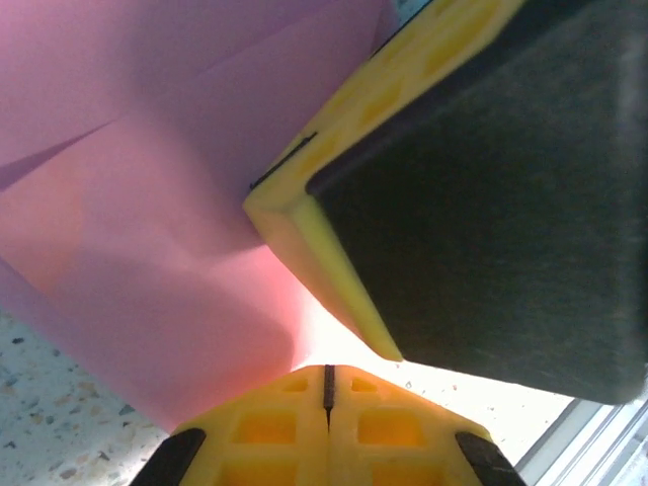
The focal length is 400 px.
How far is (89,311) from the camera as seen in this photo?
0.248ft

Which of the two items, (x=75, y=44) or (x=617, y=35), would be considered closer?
(x=617, y=35)

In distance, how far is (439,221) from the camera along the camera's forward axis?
1.64 inches

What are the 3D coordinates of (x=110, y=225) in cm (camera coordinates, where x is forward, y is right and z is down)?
(7.3, -4.0, -0.3)

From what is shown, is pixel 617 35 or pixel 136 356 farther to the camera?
pixel 136 356

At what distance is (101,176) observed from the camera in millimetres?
71

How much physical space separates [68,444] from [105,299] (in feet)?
0.106

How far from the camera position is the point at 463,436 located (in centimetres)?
6.0

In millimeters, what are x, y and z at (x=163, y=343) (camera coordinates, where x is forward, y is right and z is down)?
(84, -34, 22)

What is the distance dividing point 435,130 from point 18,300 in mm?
76

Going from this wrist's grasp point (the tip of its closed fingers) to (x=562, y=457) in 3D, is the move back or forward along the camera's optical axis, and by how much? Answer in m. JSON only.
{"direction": "forward", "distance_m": 0.109}

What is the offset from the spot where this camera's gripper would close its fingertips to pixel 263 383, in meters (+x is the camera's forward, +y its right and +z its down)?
(0.006, -0.016, 0.001)

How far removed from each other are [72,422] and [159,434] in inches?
0.72

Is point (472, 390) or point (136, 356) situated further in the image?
point (472, 390)

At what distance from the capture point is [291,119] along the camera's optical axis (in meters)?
0.085

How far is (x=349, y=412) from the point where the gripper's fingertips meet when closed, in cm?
2.6

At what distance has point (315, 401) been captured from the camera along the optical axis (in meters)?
0.072

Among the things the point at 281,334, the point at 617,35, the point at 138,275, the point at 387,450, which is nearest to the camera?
the point at 617,35

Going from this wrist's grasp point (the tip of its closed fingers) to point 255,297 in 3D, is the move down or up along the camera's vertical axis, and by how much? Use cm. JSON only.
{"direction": "up", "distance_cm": 2.2}

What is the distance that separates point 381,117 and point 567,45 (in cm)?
2.0

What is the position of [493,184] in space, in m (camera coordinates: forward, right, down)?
(0.037, 0.016, -0.005)

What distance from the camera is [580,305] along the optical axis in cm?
4.3

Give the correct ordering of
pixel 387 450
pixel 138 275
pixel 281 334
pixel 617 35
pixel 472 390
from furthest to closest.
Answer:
pixel 472 390, pixel 281 334, pixel 138 275, pixel 387 450, pixel 617 35

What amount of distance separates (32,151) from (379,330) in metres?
0.064

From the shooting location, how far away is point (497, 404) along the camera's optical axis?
0.155 metres

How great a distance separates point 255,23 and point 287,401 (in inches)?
2.85

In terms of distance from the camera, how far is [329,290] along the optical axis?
61mm
